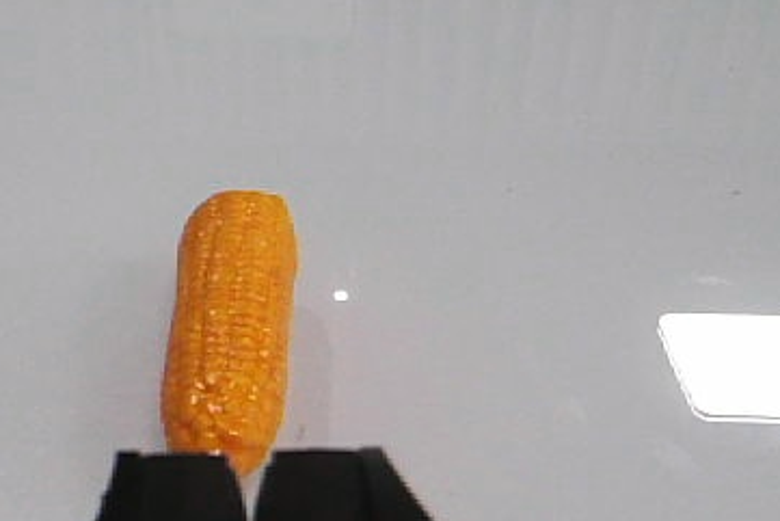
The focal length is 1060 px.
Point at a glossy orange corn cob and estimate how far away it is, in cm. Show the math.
Position in the image: (236, 314)
Endpoints: (171, 324), (291, 338)
Apparent span = √((291 - 171)² + (338 - 324)²) = 121 px
Actual span ≈ 4.0 cm
Distance from the camera = focal length × actual span / apparent span = 1060 × 4.0 / 121 = 35.0 cm
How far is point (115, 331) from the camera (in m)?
0.399
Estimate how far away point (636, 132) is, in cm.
52.8
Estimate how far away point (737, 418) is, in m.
0.353
